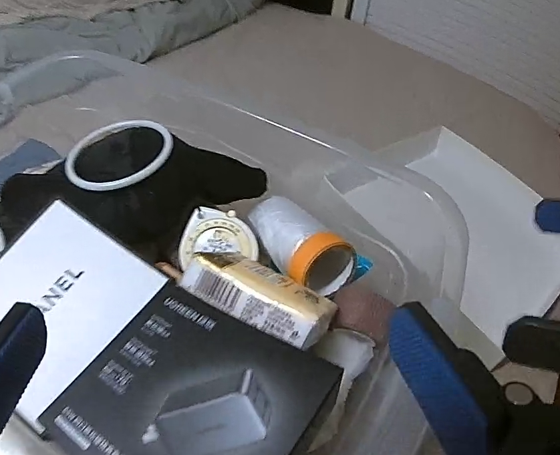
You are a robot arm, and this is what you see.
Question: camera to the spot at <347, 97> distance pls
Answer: 743 mm.

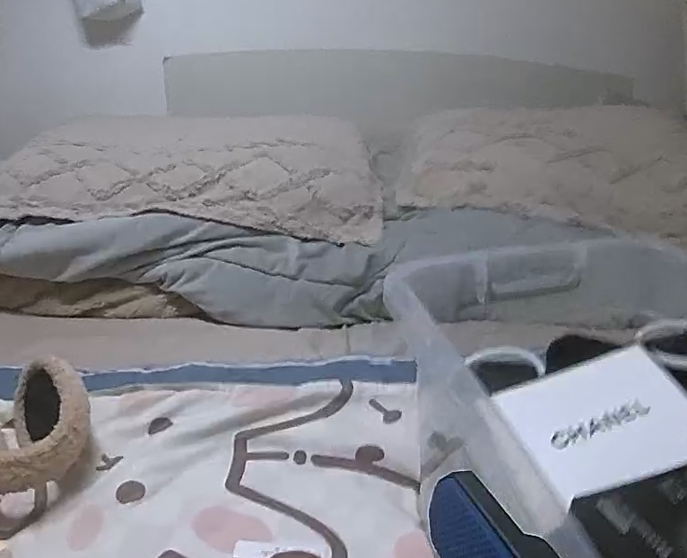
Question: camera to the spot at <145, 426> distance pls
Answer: 473 mm.

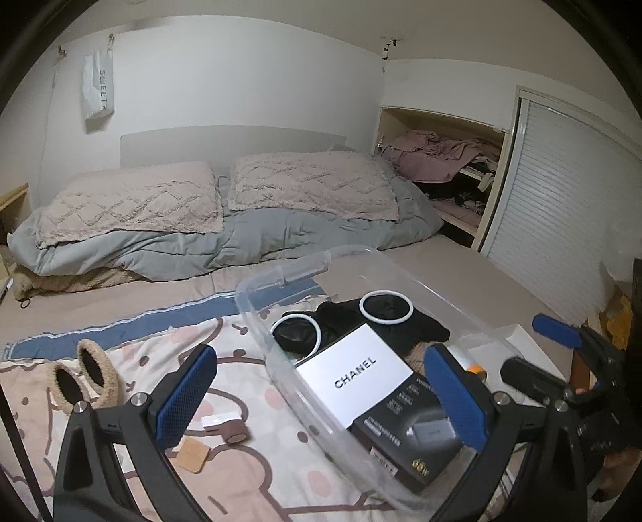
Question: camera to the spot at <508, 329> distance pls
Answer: 546 mm.

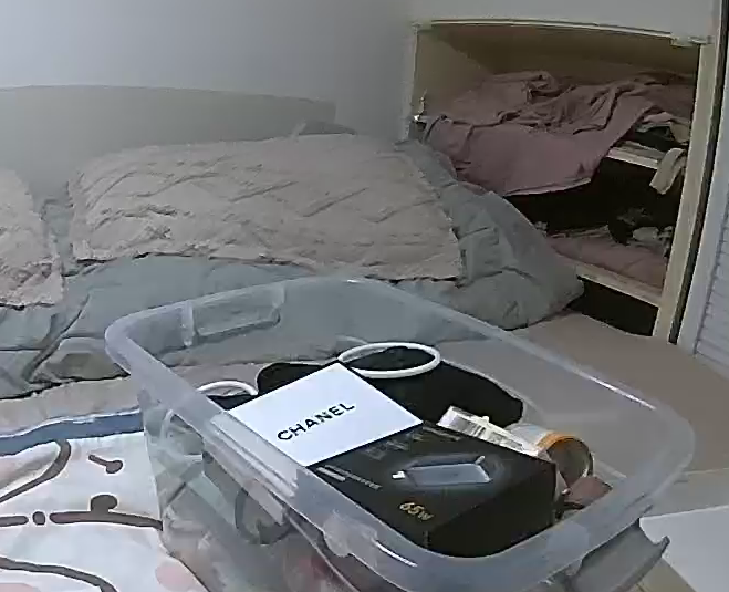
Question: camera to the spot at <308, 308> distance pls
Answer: 629 mm.

